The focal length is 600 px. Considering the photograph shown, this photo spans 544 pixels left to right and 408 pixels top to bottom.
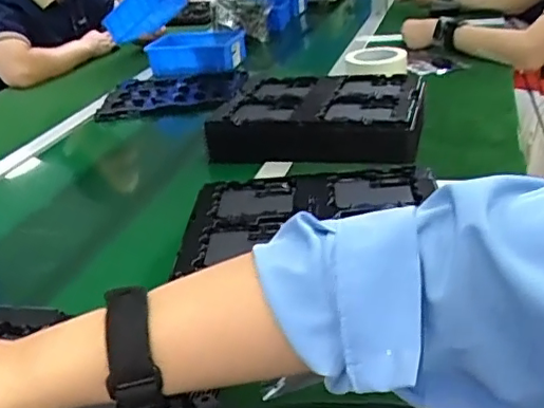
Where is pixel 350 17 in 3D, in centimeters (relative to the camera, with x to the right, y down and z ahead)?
(23.2, -55.3, 177.7)

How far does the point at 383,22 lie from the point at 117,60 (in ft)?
2.204

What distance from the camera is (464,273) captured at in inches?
11.11

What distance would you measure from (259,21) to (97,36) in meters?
0.433

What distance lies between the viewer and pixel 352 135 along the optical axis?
0.787m

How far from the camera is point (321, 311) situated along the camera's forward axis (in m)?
0.307

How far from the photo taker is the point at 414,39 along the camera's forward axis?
1.293m

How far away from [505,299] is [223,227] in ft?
1.492

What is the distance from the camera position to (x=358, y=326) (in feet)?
0.994

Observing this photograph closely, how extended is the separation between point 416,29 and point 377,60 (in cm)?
28.0

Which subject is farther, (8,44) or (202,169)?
(8,44)

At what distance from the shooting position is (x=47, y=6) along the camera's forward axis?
4.848ft

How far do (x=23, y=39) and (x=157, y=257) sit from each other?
2.920 ft

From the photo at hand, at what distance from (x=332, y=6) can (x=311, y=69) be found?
19.3cm

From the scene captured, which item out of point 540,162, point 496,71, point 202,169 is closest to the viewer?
point 202,169

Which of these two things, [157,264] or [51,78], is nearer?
[157,264]

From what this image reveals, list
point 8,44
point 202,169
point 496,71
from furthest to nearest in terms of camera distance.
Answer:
point 8,44 → point 496,71 → point 202,169

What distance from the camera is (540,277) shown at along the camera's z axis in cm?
26.0

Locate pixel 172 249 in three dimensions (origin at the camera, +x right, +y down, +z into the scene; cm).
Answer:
(-11.4, 5.3, 69.3)

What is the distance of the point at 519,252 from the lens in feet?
0.874

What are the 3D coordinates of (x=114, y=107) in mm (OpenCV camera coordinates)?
(-298, -183, 1145)

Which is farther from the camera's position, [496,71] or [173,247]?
[496,71]

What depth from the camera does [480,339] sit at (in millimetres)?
284
